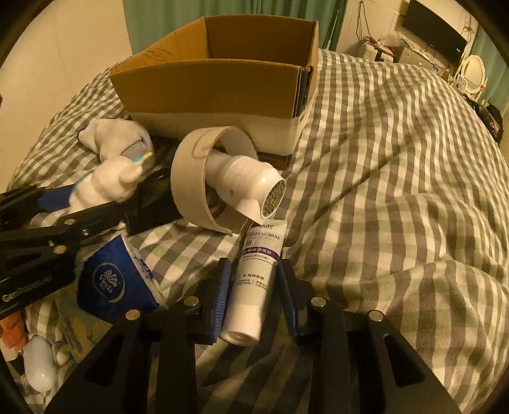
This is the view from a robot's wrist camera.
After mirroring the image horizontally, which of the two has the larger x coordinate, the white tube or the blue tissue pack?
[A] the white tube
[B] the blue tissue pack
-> B
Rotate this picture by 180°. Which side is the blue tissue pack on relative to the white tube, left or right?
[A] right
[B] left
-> A
